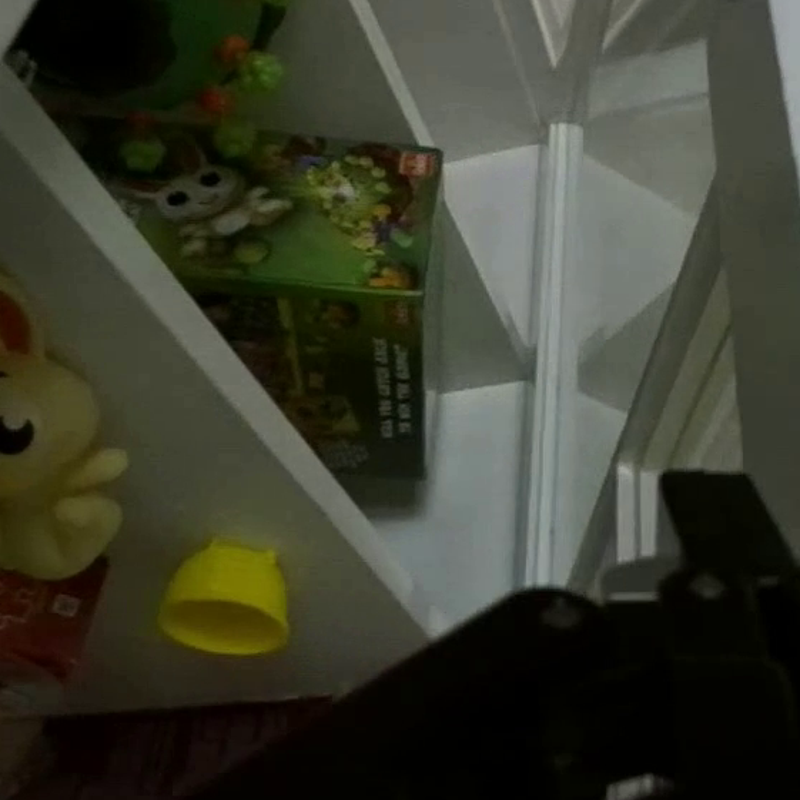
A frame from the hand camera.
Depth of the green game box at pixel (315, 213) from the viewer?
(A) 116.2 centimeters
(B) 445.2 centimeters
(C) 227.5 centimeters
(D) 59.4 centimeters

D

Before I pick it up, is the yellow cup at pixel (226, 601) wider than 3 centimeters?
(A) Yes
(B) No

A

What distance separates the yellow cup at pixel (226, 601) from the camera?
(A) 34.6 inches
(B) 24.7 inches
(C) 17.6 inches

C

